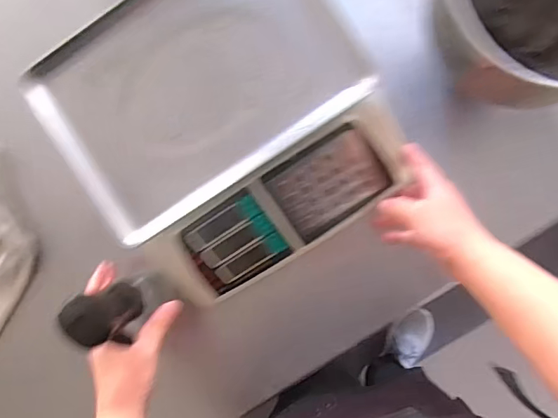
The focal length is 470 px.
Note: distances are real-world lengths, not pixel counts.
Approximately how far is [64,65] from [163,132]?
0.13 m

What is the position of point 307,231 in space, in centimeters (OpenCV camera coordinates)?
(3.5, 2.9, 59.7)

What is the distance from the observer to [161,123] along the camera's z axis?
0.55m

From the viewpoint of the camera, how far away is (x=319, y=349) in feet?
2.18

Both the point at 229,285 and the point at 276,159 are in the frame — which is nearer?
the point at 276,159

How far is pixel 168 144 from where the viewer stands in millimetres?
548

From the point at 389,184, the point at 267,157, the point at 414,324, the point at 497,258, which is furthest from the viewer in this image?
the point at 414,324

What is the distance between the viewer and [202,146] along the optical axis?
0.55 metres

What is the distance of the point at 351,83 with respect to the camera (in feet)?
1.75

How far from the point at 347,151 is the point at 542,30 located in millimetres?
239

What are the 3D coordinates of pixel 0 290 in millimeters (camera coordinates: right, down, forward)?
(-391, 115, 665)

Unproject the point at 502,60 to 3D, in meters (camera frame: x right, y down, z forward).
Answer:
(0.191, -0.127, 0.411)

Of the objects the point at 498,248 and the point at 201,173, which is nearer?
the point at 498,248

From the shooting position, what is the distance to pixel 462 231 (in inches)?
18.15

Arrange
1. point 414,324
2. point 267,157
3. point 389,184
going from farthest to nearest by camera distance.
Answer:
point 414,324 → point 389,184 → point 267,157

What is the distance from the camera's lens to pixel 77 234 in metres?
0.72

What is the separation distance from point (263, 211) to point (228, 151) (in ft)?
0.28

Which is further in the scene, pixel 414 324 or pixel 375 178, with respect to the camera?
pixel 414 324

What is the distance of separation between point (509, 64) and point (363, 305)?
0.37 meters

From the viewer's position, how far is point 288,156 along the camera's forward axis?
1.791ft

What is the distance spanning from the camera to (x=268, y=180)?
559mm

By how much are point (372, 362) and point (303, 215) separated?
0.98 meters

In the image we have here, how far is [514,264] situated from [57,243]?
0.60m
